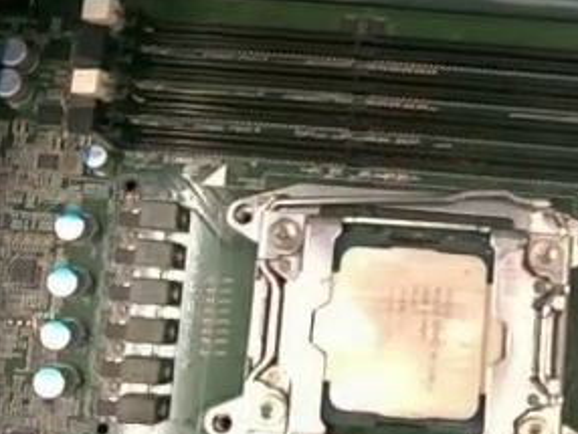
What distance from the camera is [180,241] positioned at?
0.227 meters

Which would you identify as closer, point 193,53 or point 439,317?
point 439,317

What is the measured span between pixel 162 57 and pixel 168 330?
0.076m

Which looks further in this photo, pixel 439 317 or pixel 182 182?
pixel 182 182

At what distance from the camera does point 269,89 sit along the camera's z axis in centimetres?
22.9

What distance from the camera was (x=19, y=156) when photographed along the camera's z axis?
0.237 meters

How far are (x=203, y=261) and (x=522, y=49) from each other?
107 mm

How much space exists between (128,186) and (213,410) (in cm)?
6.7

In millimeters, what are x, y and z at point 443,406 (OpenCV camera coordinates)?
(40, 49, 204)

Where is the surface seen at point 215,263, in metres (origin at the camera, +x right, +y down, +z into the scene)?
(-0.020, 0.013, 0.225)

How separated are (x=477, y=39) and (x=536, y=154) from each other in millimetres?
37

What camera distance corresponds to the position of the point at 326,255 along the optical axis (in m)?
0.215

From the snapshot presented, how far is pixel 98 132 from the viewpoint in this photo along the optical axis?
21.9 cm

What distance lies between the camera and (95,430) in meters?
0.223

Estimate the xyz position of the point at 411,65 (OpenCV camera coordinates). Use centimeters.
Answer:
(3.5, -4.3, 22.6)

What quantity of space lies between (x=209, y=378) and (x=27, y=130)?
0.288 feet

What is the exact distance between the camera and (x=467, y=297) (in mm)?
207

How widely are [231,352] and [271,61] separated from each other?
0.270 feet

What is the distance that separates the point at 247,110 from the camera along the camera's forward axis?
0.229 metres

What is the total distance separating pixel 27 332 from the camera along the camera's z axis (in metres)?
0.229
